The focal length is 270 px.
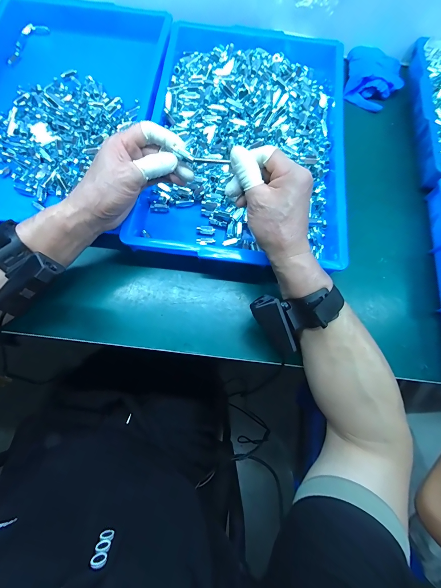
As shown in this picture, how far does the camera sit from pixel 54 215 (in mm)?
280

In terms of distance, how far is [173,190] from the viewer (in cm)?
39.3

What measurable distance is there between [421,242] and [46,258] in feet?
1.629

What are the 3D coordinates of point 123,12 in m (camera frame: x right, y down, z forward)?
(-0.175, -0.508, 0.488)

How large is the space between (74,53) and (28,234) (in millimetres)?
489

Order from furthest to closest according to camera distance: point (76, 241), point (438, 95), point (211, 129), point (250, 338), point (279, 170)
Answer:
point (438, 95) > point (211, 129) > point (250, 338) > point (76, 241) > point (279, 170)

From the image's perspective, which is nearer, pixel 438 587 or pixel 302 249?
pixel 302 249

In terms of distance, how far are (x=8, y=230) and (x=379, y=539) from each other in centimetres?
44.4

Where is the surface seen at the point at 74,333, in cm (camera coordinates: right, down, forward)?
(-19.0, 5.2, 35.2)

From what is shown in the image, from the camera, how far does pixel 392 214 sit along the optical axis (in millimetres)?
436

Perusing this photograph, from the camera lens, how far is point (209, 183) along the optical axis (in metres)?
0.387

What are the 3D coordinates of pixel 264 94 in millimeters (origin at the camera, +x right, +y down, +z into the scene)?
(62, -283, 383)

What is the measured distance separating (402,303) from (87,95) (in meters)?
0.573

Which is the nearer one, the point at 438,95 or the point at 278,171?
the point at 278,171

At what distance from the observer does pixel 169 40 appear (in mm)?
444

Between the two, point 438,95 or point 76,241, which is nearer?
point 76,241

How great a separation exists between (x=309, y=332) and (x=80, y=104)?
0.488 m

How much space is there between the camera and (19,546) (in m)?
0.208

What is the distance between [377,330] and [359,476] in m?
0.180

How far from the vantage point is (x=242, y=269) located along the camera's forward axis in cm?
38.1

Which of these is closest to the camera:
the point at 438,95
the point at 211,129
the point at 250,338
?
the point at 250,338

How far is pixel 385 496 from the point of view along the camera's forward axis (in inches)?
10.19

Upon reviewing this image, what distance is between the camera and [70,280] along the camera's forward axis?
364 millimetres
